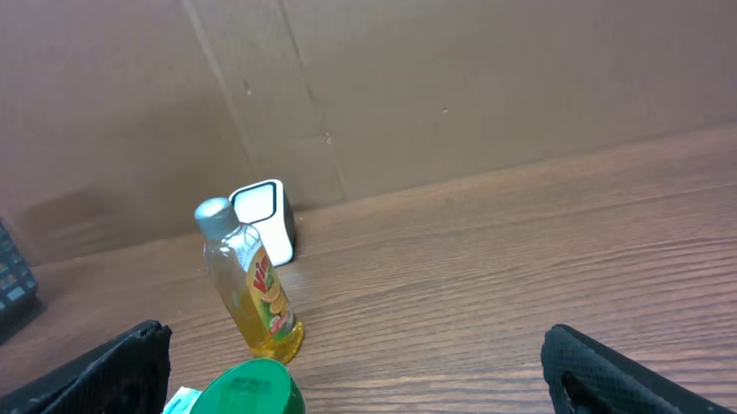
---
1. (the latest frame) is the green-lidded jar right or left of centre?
Left.
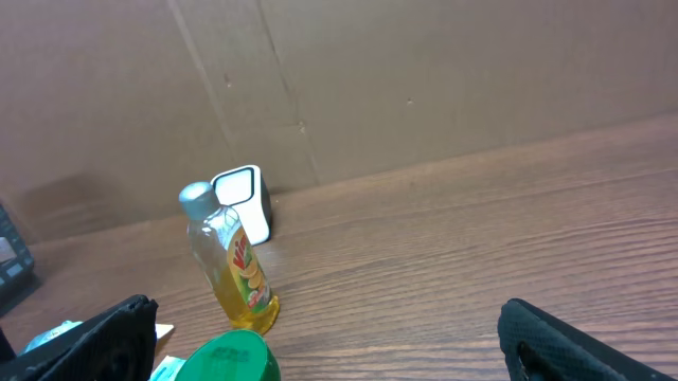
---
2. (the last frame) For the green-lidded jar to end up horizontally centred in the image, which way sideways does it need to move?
Right.
